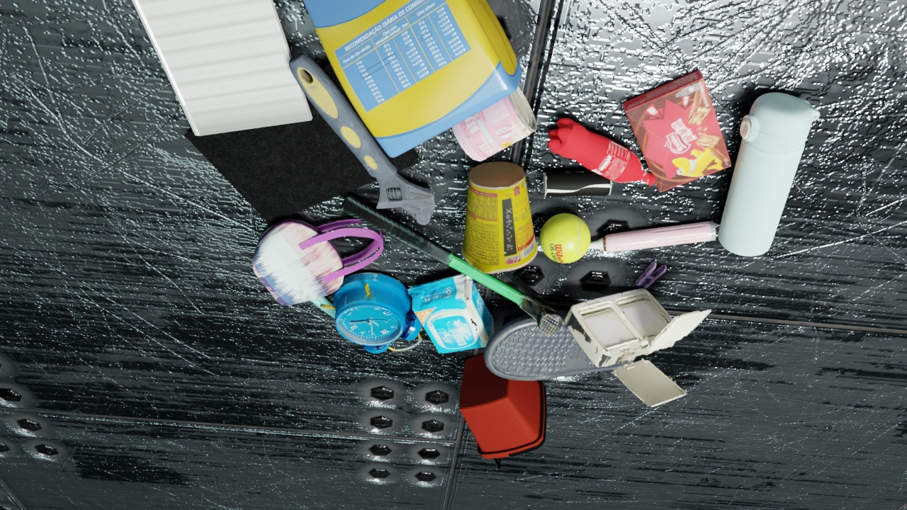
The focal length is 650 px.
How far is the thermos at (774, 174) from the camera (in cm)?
77.1
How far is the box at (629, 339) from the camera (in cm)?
87.4
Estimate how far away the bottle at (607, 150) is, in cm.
76.7
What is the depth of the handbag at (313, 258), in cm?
89.3
